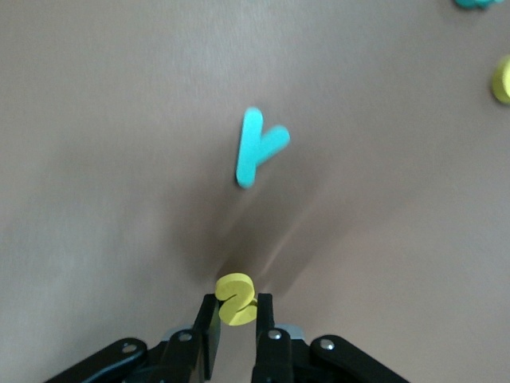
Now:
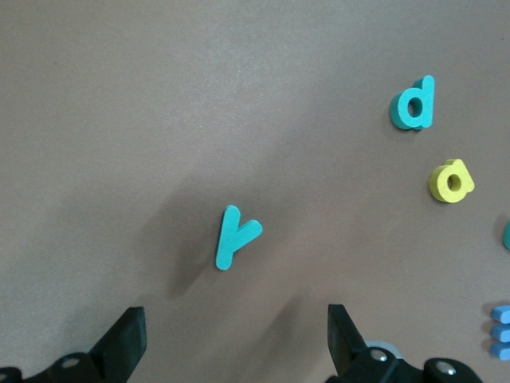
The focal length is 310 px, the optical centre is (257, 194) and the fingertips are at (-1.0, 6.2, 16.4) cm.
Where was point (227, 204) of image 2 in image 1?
[247, 107]
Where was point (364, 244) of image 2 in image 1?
[408, 156]
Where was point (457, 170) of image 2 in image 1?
out of view
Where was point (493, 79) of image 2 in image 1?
out of view
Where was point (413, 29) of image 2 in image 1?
out of view
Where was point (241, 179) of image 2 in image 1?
[262, 75]
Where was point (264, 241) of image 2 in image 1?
[292, 153]
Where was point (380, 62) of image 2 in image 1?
out of view
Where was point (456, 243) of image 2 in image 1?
out of view
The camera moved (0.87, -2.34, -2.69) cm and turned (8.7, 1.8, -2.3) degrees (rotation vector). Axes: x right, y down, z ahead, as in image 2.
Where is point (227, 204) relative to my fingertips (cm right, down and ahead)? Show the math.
Same point in image 1: (247, 107)
Lens distortion: small
Without the rotation = (247, 107) rotated by (-8.7, -1.8, 2.3) degrees = (240, 155)
Disparity in y = 155 - 204 = -49 px
Pixels from centre = 155 - 194 = -39 px
Depth = (focal length * move down - pixels from centre * move ahead) / disparity = (310 * (-2.34) - (-39) * (-2.69)) / (-49) = (-725.4 - 104.91) / (-49) = -830.31 / (-49) = 16.9 cm
Right of the camera = (x - centre x) * depth / focal length = (227 - 257) * 16.9 / 310 = -1.6 cm
Down from the camera = (y - centre y) * depth / focal length = (204 - 194) * 16.9 / 310 = 0.5 cm
Offset = (right, down, depth) - fingertips = (-1.6, 0.5, 16.9) - (-1.0, 6.2, 16.4) = (-0.6, -5.7, 0.5) cm
Between the fingers? no
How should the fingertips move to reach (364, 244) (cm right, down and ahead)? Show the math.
Same point in image 1: (408, 156)
Lens distortion: small
Without the rotation = (408, 156) rotated by (-8.7, -1.8, 2.3) degrees = (396, 209)
Disparity in y = 209 - 244 = -35 px
Pixels from centre = 209 - 194 = 15 px
Depth = (focal length * move down - pixels from centre * move ahead) / disparity = (310 * (-2.34) - 15 * (-2.69)) / (-35) = (-725.4 - (-40.35)) / (-35) = -685.05 / (-35) = 19.6 cm
Right of the camera = (x - centre x) * depth / focal length = (364 - 257) * 19.6 / 310 = 6.8 cm
Down from the camera = (y - centre y) * depth / focal length = (244 - 194) * 19.6 / 310 = 3.2 cm
Offset = (right, down, depth) - fingertips = (6.8, 3.2, 19.6) - (-1.0, 6.2, 16.4) = (7.8, -3.0, 3.2) cm
Between the fingers? no
